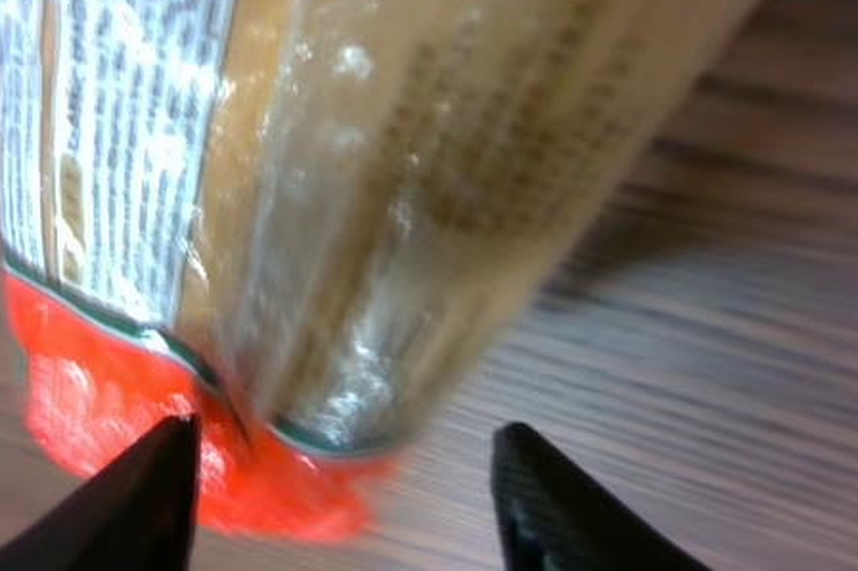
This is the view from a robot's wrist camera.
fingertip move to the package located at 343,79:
left 0 mm, up 59 mm, back 15 mm
